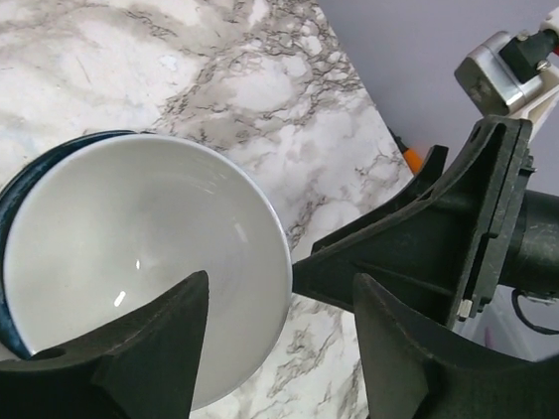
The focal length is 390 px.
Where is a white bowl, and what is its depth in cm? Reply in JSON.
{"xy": [139, 211], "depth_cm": 17.7}
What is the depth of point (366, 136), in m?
0.467
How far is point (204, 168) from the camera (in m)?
0.169
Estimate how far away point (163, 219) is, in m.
0.182
